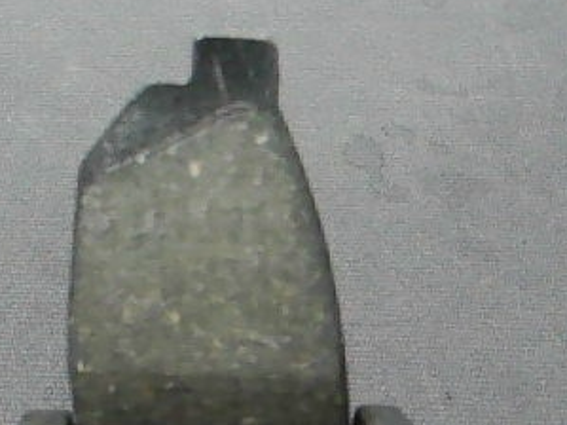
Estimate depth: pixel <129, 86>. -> 48.1 cm
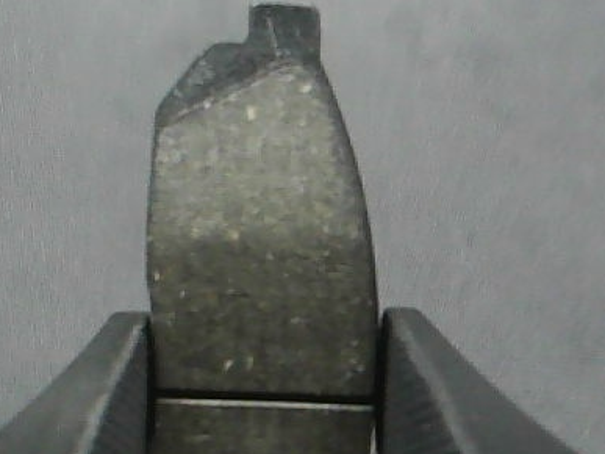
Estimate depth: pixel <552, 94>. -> 40.4 cm
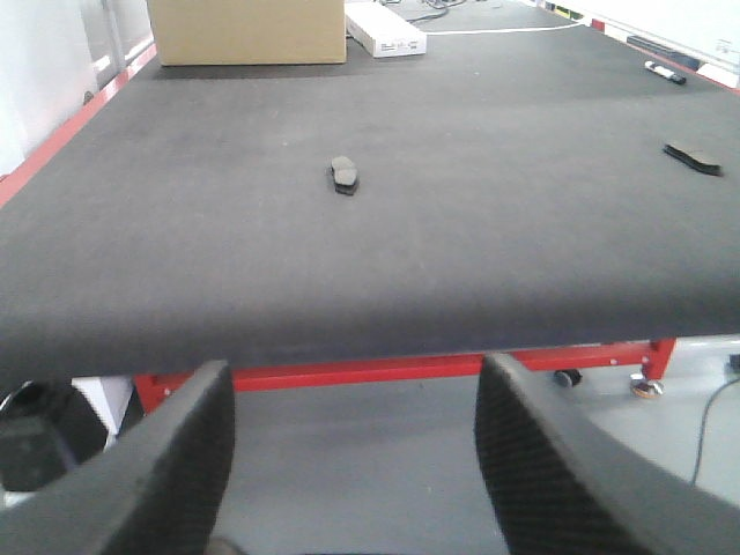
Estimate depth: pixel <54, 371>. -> 51.7 cm
